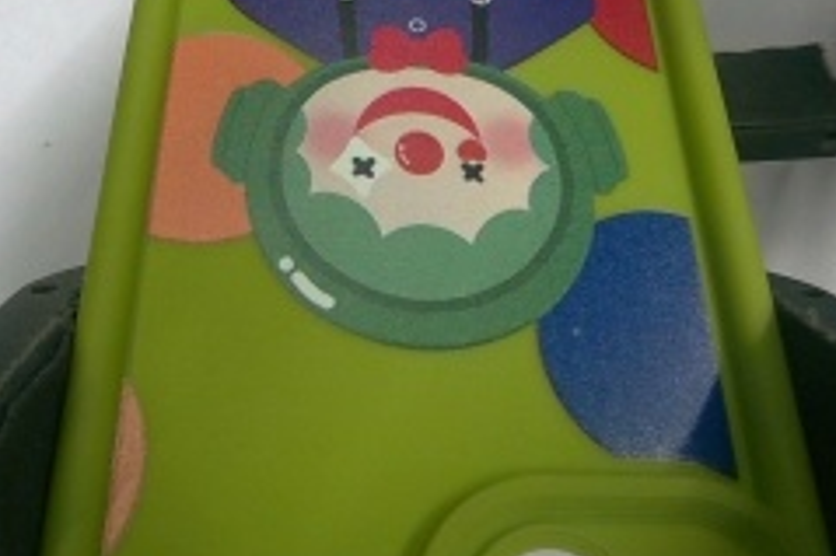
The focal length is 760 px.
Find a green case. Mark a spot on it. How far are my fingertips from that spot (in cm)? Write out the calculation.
Where the fingertips would meet: pixel (415, 301), depth ≈ 11.2 cm
Green case: pixel (431, 421), depth ≈ 7.5 cm
Ahead = object depth - fingertip depth = 7.5 - 11.2 = -3.7 cm
Right of the fingertips ≈ -0.2 cm
Down from the fingertips ≈ 1.0 cm
Straight-line distance = √(ahead² + right² + down²) = √((-3.7)² + (-0.2)² + 1.0²) = 3.8 cm
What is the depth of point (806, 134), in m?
0.13
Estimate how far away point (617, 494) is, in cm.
7.2
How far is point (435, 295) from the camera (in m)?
0.08
